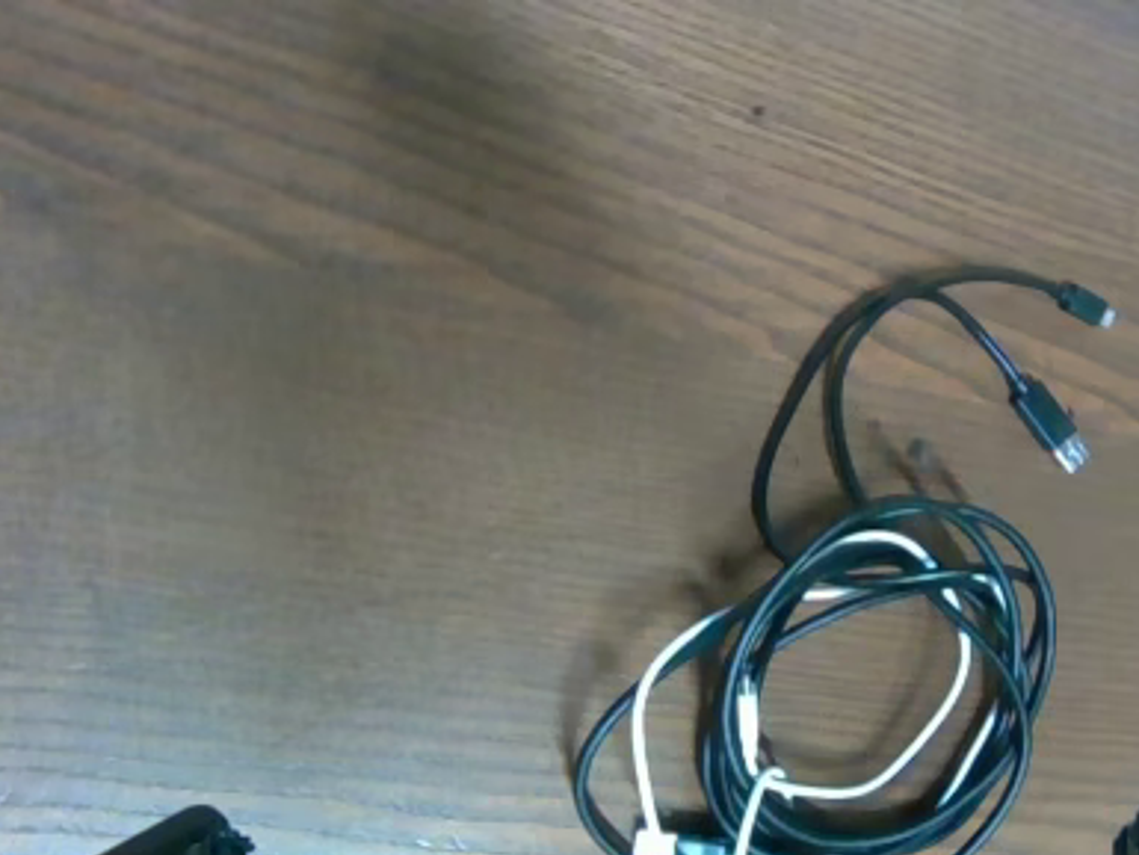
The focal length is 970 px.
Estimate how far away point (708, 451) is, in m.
0.34
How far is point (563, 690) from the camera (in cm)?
31.5
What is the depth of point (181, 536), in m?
0.28
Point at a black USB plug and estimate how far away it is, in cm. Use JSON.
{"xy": [1048, 418], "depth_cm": 39.6}
